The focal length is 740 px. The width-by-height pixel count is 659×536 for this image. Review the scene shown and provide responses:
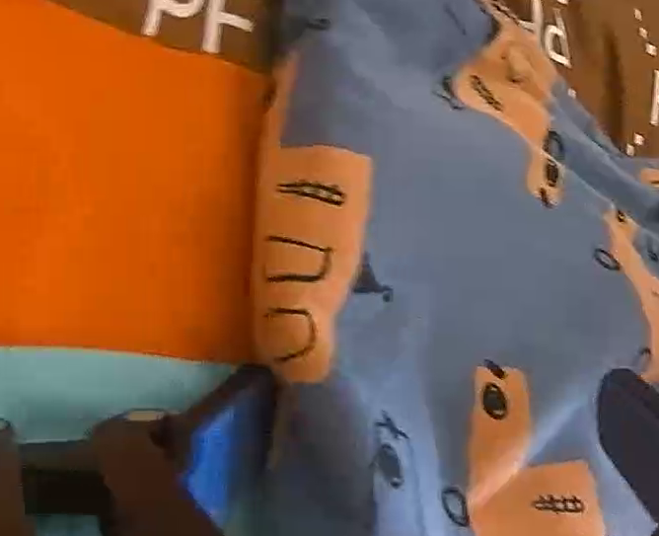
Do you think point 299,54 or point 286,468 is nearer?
point 286,468

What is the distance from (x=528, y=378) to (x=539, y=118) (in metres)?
0.096

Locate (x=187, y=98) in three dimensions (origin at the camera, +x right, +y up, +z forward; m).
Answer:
(-0.033, 0.038, 0.160)

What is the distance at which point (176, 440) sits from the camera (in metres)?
0.105

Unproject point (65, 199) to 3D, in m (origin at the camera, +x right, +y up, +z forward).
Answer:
(-0.050, 0.012, 0.132)

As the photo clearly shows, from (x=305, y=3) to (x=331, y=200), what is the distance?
57mm

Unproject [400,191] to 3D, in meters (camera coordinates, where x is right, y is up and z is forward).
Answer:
(0.016, 0.017, 0.165)

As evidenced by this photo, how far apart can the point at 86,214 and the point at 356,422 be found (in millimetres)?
65

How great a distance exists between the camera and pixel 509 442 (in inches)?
6.46

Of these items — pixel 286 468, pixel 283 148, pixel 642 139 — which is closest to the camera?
pixel 286 468

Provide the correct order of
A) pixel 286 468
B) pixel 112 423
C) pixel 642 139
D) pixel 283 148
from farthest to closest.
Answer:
pixel 642 139
pixel 283 148
pixel 286 468
pixel 112 423

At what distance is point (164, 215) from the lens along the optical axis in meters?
0.149

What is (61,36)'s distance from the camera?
0.140m

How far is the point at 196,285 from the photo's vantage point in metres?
0.149

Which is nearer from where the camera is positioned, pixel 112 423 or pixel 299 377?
pixel 112 423

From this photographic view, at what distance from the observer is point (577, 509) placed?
167 mm

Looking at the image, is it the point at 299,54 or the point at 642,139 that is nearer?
the point at 299,54

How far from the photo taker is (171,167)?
153 millimetres

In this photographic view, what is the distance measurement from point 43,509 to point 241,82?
113 mm

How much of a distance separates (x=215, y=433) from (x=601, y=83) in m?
0.248

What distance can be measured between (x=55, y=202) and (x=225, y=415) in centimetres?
5.1

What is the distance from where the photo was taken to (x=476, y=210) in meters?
0.185

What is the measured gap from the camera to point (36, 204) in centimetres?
12.8
